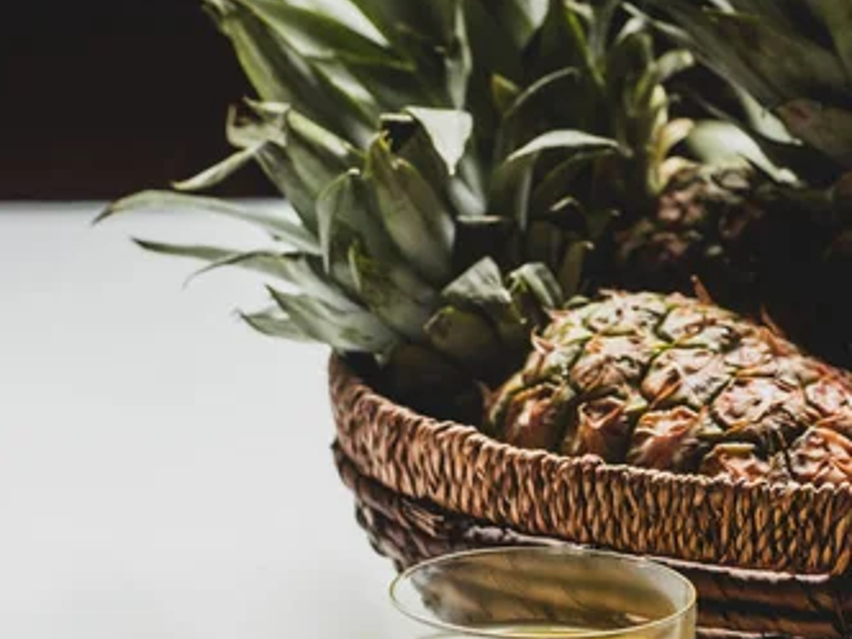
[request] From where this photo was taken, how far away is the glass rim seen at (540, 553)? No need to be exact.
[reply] about 100cm
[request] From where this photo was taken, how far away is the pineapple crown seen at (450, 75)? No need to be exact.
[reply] about 119cm
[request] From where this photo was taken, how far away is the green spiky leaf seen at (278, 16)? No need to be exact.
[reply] about 122cm
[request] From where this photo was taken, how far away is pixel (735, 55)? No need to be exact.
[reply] about 115cm
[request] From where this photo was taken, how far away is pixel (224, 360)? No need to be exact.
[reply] about 151cm
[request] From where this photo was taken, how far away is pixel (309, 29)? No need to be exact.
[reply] about 122cm
